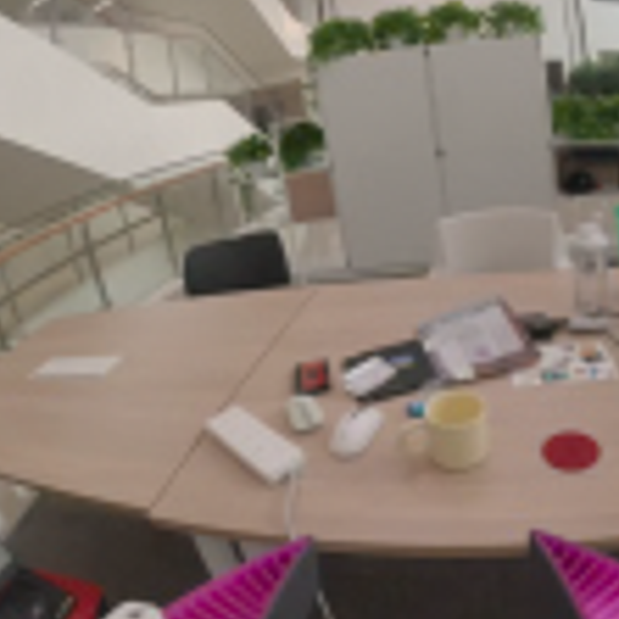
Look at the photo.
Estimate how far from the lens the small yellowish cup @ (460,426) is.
65.0 cm
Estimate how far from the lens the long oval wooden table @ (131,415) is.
107.2 cm
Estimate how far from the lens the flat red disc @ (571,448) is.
64.2 cm
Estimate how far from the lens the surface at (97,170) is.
418.9 cm
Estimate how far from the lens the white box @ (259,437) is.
83.1 cm
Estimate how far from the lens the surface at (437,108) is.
318.4 cm
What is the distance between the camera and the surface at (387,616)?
150.3 cm
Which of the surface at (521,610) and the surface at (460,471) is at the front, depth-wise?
the surface at (460,471)
